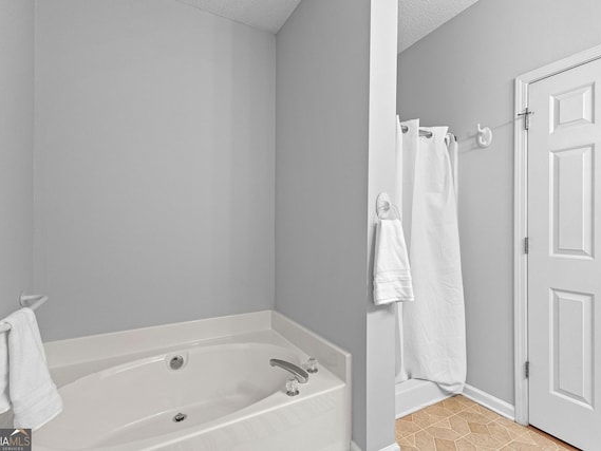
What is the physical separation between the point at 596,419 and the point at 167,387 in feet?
6.94

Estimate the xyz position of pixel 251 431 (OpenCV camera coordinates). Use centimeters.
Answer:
(-19, 80, 118)

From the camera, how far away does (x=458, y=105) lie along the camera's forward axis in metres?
2.03

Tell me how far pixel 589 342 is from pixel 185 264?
2159mm

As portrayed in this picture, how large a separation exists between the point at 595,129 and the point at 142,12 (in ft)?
7.97

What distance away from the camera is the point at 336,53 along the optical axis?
1.53m

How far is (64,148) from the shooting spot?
5.17ft

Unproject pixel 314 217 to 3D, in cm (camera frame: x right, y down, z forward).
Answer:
(8, -5, 171)

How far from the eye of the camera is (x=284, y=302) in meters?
2.03

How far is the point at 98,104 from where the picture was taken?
1643 mm

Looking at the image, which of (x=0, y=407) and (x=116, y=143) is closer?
(x=0, y=407)

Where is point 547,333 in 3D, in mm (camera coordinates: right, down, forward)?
(1303, 567, 1604)

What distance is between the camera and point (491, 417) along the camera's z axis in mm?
1736

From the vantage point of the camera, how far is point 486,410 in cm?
181

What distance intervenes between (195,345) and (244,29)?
206 centimetres

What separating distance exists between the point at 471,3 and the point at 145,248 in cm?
252

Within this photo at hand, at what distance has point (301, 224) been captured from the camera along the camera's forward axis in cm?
183

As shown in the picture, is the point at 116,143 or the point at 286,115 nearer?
the point at 116,143

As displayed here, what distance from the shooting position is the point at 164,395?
1.63 metres

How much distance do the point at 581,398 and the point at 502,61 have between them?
185cm

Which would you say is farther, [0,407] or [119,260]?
[119,260]
